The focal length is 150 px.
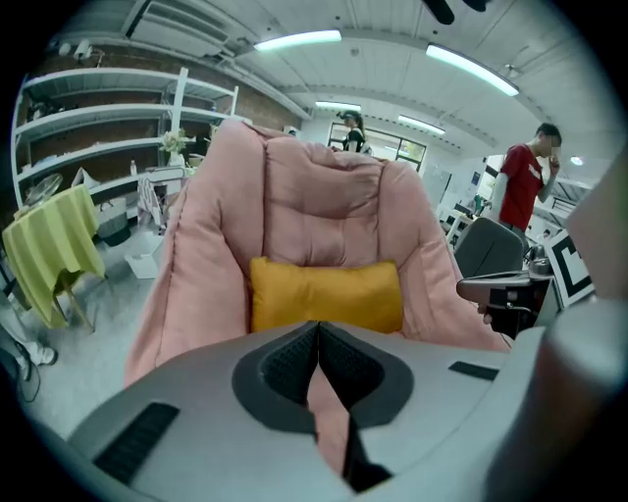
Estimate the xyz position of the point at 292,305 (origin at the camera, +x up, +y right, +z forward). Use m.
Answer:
(-0.092, -0.037, 0.227)

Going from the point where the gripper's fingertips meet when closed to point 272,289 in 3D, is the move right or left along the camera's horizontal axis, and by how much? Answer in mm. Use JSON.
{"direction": "left", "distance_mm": 78}

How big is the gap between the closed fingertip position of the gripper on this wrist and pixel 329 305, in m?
0.14

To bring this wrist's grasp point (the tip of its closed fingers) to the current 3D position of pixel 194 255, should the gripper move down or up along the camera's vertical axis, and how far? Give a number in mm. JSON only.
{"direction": "up", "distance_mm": 43}

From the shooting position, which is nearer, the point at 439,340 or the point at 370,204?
the point at 439,340

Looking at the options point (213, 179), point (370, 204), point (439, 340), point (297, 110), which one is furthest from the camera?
point (297, 110)

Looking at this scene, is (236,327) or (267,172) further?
(267,172)

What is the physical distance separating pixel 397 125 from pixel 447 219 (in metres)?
3.46

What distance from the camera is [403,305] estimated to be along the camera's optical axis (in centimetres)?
33.3

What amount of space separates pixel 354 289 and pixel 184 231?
302mm

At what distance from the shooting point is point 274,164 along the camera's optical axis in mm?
334

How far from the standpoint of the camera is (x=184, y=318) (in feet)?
0.44

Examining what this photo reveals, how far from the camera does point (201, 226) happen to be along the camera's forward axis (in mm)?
195

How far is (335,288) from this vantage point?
0.26m

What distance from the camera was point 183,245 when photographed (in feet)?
0.56

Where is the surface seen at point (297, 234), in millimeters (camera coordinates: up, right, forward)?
(33, -46, 370)

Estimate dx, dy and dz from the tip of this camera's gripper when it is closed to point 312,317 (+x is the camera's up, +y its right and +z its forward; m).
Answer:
(-0.062, -0.014, 0.124)

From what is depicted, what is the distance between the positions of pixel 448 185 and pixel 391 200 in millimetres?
5417

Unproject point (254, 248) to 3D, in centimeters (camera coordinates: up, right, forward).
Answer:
(-0.1, -13.0, 30.1)

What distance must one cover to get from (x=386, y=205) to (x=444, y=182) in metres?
5.36

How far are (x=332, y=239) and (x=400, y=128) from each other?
5.37m

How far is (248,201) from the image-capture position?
279 mm

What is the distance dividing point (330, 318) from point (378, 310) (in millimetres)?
111

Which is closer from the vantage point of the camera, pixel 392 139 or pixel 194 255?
pixel 194 255

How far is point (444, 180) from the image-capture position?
141.14 inches

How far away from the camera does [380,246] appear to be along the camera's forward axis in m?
0.43

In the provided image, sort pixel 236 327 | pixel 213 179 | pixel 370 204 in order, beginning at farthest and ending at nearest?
pixel 370 204 > pixel 213 179 > pixel 236 327
